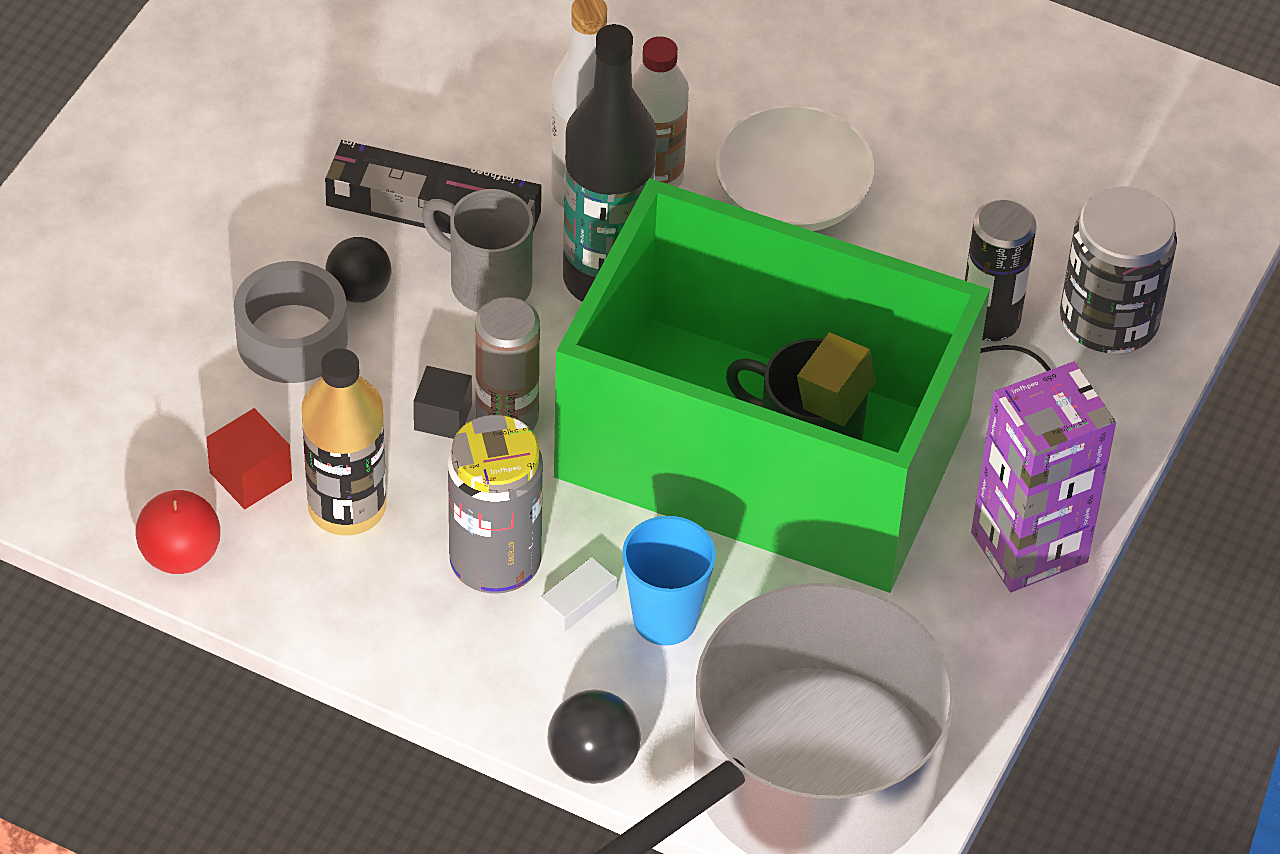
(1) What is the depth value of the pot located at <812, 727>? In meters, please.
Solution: I'd estimate 3.21m.
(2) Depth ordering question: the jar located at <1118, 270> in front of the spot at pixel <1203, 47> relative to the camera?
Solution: Yes
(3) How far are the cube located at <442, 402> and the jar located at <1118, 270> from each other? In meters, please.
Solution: Straight line: 0.58m.
